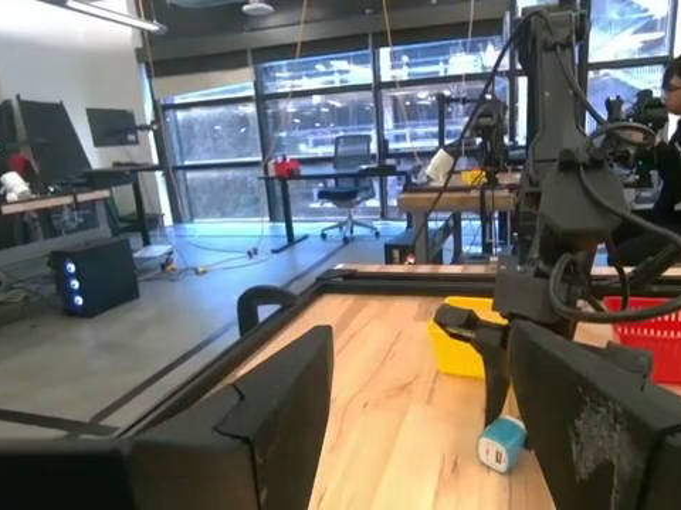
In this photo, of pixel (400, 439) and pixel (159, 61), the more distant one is pixel (159, 61).
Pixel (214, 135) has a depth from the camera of 5.1m.
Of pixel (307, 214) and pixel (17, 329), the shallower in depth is pixel (17, 329).
